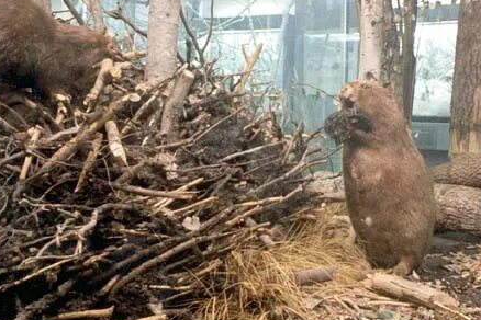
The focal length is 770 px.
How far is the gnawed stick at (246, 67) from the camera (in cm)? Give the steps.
Edge pixels: (257, 43), (238, 92)
Physical size ≈ 37.4 cm
Apparent size = √((257 − 238)² + (92 − 43)²) = 53 px
Distance from the camera = focal length × physical size ÷ apparent size = 770 × 37.4 ÷ 53 = 543.4 cm
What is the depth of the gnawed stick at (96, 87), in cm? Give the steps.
Edge pixels: (111, 58), (87, 110)
Physical size ≈ 30.9 cm
Apparent size = √((111 − 87)² + (110 − 58)²) = 57 px
Distance from the camera = focal length × physical size ÷ apparent size = 770 × 30.9 ÷ 57 = 417.4 cm
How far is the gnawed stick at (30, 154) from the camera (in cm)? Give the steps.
Edge pixels: (36, 126), (22, 181)
Physical size ≈ 27.2 cm
Apparent size = √((36 − 22)² + (181 − 126)²) = 57 px
Distance from the camera = focal length × physical size ÷ apparent size = 770 × 27.2 ÷ 57 = 367.4 cm
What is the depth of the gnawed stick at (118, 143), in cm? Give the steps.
Edge pixels: (108, 120), (123, 166)
Physical size ≈ 24.3 cm
Apparent size = √((123 − 108)² + (166 − 120)²) = 48 px
Distance from the camera = focal length × physical size ÷ apparent size = 770 × 24.3 ÷ 48 = 389.8 cm
